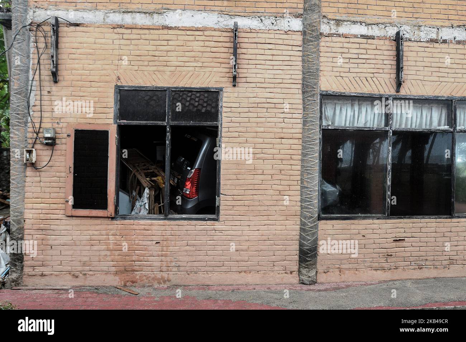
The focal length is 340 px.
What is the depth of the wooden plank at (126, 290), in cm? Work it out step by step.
Opposite edges: (115, 286), (139, 294)
Physical span ≈ 36.9 cm
Span in the image = sqrt((139 - 115)^2 + (294 - 286)^2) = 25 px
Depth = focal length * physical span / span in the image = 340 * 36.9 / 25 = 501.8 cm
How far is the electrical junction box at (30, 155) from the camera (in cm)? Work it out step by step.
Opposite edges: (29, 148), (29, 163)
Physical span ≈ 21.9 cm
Span in the image = 163 - 148 = 15 px
Depth = focal length * physical span / span in the image = 340 * 21.9 / 15 = 496.4 cm
